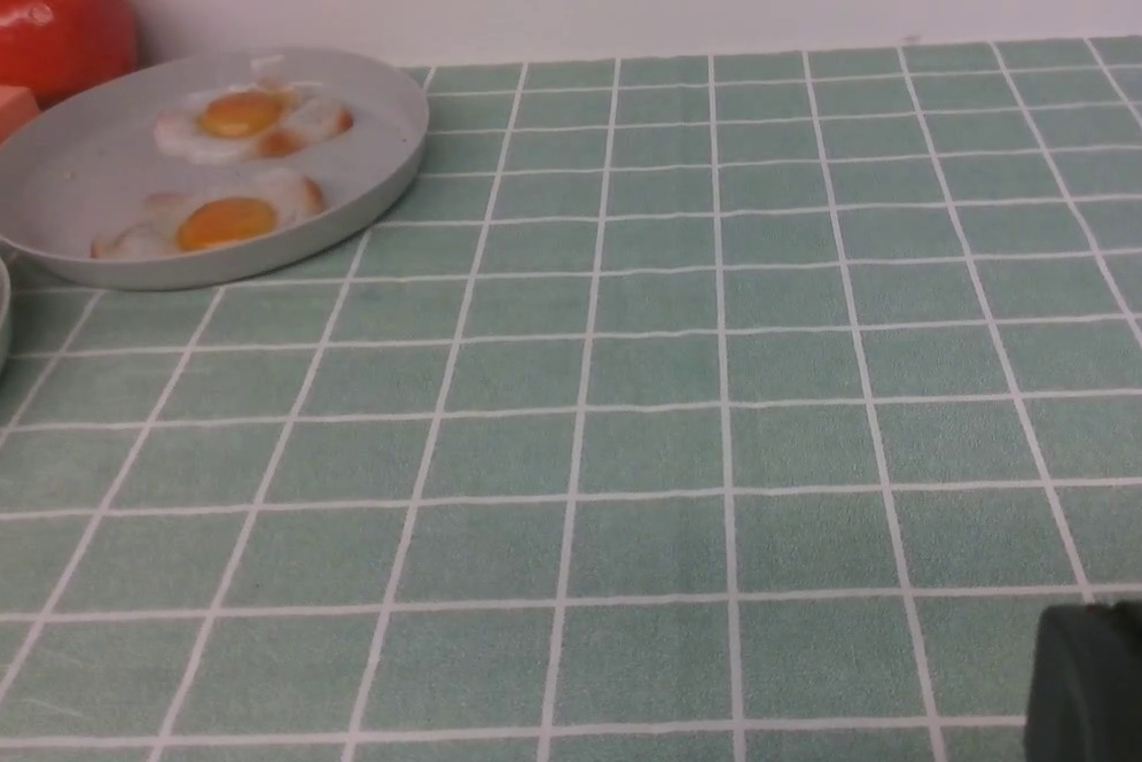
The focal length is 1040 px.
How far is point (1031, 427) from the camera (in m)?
0.328
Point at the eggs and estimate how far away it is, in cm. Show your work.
Position in the image: (218, 220)
Edge pixels: (94, 240), (320, 191)
Size in the image = √((320 − 94)² + (240 − 191)²) = 231 px
Real size ≈ 8.9 cm
Depth = focal length × real size / size in the image = 1040 × 8.9 / 231 = 40.1 cm
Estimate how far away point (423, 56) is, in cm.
54.2
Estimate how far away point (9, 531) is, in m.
0.315
